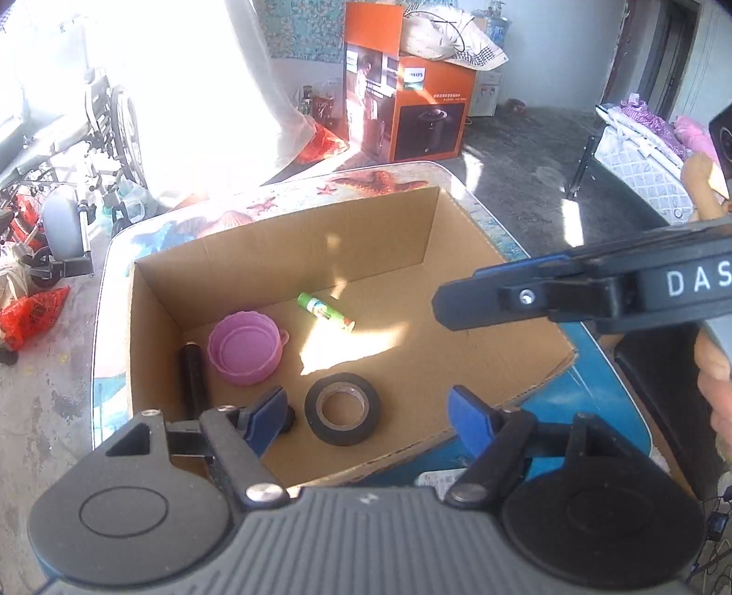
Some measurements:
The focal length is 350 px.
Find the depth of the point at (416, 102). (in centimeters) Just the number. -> 126.4
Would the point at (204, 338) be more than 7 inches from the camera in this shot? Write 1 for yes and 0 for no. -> 1
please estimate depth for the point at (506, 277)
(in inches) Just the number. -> 4.4
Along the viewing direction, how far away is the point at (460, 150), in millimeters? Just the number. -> 1679
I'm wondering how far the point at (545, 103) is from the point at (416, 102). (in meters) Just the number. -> 2.043
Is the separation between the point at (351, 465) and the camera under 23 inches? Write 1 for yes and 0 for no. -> 1
